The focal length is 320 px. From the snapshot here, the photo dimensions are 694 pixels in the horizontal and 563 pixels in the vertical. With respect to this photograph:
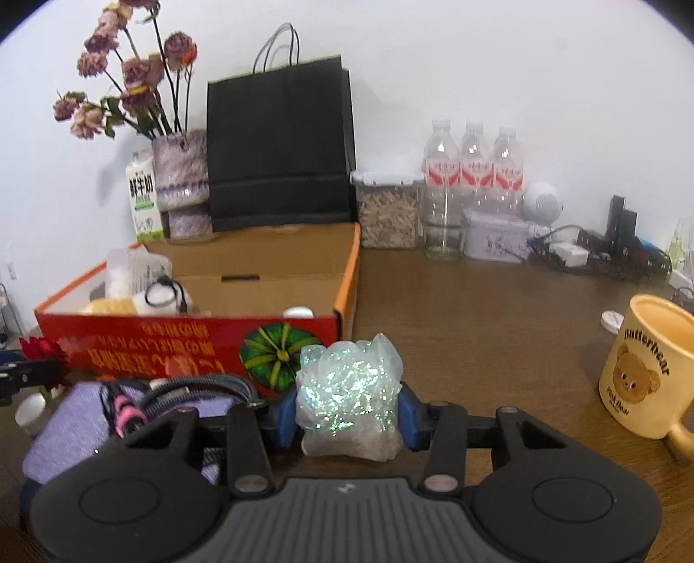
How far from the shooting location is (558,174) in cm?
50.2

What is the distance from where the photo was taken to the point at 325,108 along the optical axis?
1.380ft

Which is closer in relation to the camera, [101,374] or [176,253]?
[101,374]

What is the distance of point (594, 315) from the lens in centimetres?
31.2

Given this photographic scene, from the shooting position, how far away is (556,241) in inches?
19.81

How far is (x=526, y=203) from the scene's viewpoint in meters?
0.498

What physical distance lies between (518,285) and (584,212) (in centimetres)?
35.0

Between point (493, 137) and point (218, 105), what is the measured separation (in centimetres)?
50.1

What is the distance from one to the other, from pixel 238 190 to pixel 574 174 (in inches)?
25.76

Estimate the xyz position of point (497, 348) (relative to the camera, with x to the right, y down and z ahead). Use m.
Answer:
(0.137, 0.032, 0.273)

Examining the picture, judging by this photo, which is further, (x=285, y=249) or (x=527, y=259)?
(x=527, y=259)

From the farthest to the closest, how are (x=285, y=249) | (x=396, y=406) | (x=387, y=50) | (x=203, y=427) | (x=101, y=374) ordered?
(x=387, y=50), (x=285, y=249), (x=101, y=374), (x=396, y=406), (x=203, y=427)

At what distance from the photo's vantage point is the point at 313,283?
1.335ft

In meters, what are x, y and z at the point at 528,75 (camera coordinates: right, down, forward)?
(0.346, -0.455, 0.417)

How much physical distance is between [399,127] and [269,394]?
0.524 meters

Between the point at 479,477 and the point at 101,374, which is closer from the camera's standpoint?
the point at 479,477

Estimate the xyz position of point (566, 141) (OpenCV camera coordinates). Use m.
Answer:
(0.434, -0.342, 0.465)

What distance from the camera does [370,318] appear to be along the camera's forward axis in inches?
12.93

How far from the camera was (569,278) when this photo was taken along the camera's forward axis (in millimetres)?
412

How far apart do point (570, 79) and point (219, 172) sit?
711 mm

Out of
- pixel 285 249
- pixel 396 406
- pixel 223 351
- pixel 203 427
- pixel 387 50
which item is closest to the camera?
pixel 203 427

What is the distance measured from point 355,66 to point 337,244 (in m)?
0.382

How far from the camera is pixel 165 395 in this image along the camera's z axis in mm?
190
